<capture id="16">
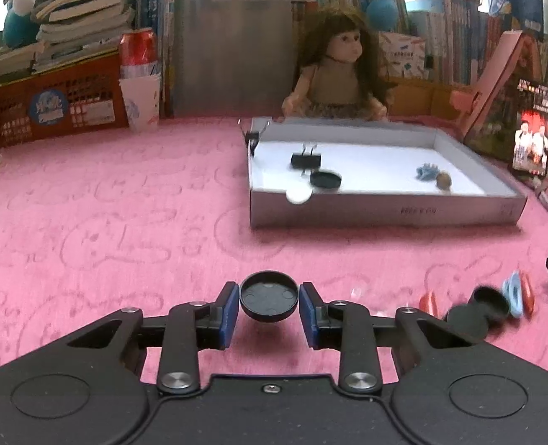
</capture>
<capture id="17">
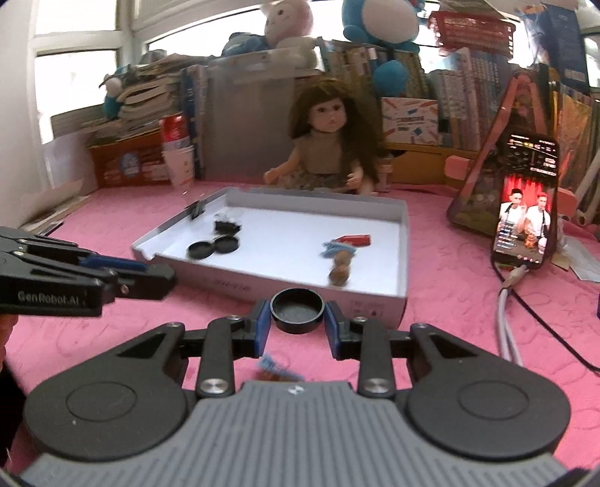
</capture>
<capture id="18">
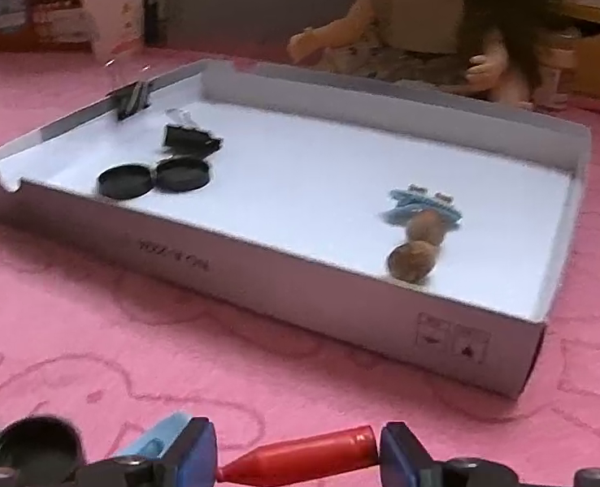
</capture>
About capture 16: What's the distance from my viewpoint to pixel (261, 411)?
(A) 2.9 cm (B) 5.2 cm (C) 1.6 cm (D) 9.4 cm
(B)
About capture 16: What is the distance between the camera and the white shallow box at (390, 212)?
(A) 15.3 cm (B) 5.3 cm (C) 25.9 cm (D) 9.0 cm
(C)
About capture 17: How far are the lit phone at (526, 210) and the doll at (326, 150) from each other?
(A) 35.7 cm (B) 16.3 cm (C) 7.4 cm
(A)
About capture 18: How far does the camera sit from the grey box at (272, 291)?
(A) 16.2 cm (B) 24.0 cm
(B)
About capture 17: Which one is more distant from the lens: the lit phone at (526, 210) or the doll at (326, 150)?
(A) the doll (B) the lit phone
(A)
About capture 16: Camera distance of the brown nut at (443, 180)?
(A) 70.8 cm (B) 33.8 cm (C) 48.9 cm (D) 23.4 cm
(B)
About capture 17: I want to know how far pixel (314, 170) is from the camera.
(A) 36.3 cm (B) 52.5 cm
(B)
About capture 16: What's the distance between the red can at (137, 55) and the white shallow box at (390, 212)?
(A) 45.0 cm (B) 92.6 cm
(A)
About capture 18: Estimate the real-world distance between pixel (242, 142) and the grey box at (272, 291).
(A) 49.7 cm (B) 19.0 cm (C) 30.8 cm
(B)
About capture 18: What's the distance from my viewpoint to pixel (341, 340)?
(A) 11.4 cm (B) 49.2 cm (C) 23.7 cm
(C)
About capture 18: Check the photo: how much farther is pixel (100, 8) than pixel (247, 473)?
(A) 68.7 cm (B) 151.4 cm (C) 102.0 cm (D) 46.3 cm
(D)
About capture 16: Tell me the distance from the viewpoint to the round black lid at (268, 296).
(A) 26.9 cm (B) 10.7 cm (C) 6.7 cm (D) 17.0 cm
(D)
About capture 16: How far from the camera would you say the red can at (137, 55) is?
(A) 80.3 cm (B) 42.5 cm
(B)
